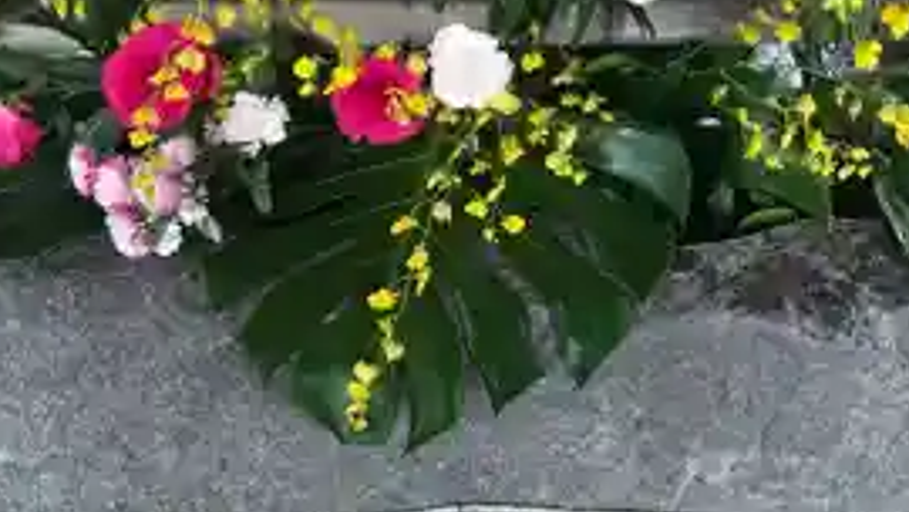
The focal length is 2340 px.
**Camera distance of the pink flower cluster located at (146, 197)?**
about 1.85 m

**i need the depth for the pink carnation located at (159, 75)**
about 1.82 m

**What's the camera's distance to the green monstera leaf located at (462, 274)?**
about 1.92 m

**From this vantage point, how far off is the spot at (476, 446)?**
about 1.93 m

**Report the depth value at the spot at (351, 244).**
about 1.96 m

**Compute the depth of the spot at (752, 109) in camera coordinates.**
about 1.99 m

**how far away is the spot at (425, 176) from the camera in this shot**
about 2.00 m

